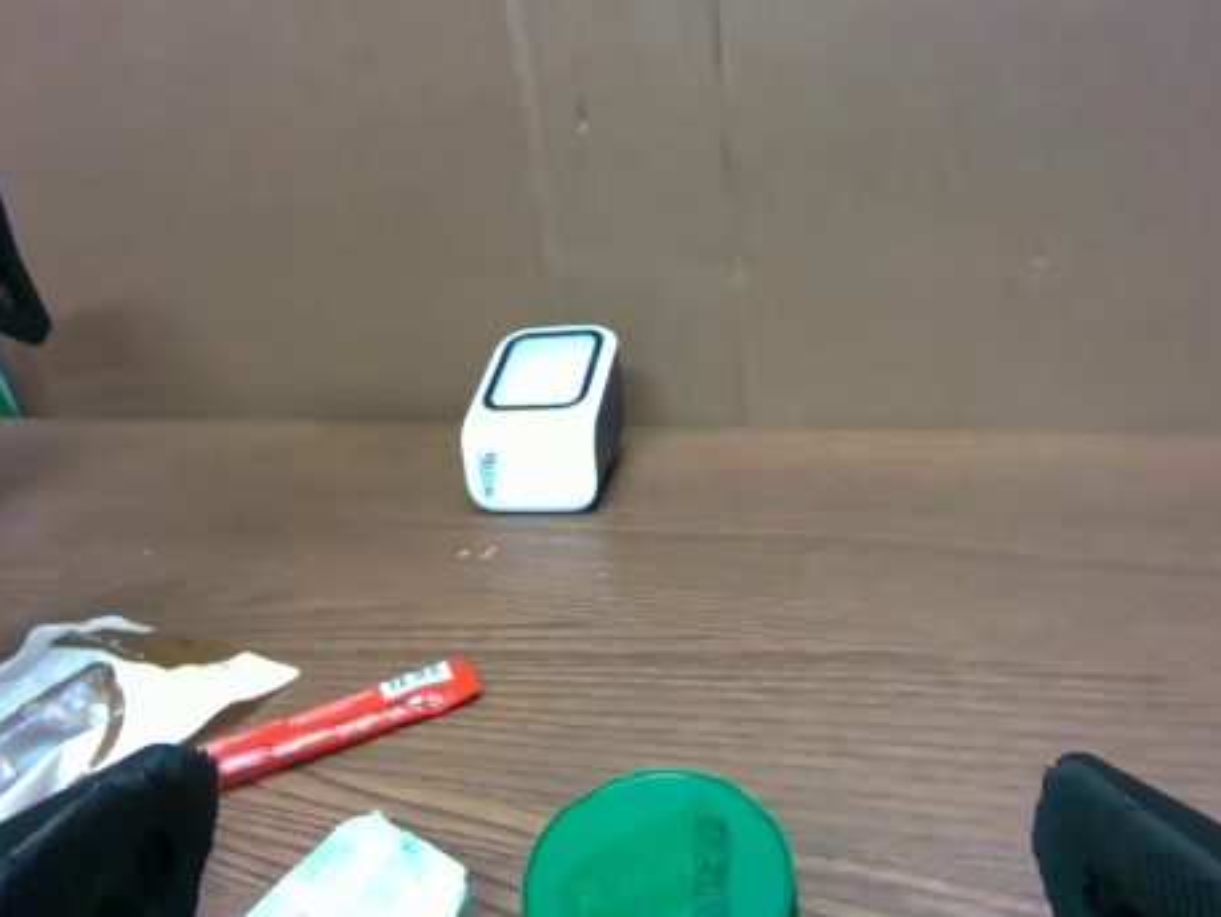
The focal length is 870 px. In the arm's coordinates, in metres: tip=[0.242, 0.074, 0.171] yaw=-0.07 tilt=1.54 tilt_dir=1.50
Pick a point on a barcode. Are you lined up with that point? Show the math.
Barcode: pixel (435, 675)
Spot straight below the gripper: below the image
Gap right in the image ~ -0.116 m
Gap up in the image ~ 0.258 m
Image right, in the arm's axes = (cos(yaw), sin(yaw)) = (cos(-0.07), sin(-0.07)) = (0.998, -0.070)
Image up, in the arm's axes = (-sin(yaw), cos(yaw)) = (0.070, 0.998)
Move = gap right * image right + gap up * image up = -0.116 * (0.998, -0.070) + 0.258 * (0.070, 0.998) = (-0.098, 0.266) m
Target = tip + move = (0.242, 0.074) + (-0.098, 0.266) = (0.144, 0.340) m
Length of the move = sqrt((-0.098)**2 + 0.266**2) = 0.283 m
Lined up (within 0.02 m)? 0.283 >= 0.02, so no
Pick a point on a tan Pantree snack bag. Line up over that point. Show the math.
Tan Pantree snack bag: pixel (110, 689)
Spot straight below the gripper: below the image
Gap right in the image ~ -0.262 m
Gap up in the image ~ 0.241 m
Image right, in the arm's axes = (cos(yaw), sin(yaw)) = (cos(-0.07), sin(-0.07)) = (0.998, -0.070)
Image up, in the arm's axes = (-sin(yaw), cos(yaw)) = (0.070, 0.998)
Move = gap right * image right + gap up * image up = -0.262 * (0.998, -0.070) + 0.241 * (0.070, 0.998) = (-0.245, 0.259) m
Target = tip + move = (0.242, 0.074) + (-0.245, 0.259) = (-0.003, 0.333) m
Length of the move = sqrt((-0.245)**2 + 0.259**2) = 0.357 m
Lined up before the move (within 0.02 m)? 0.357 >= 0.02, so no
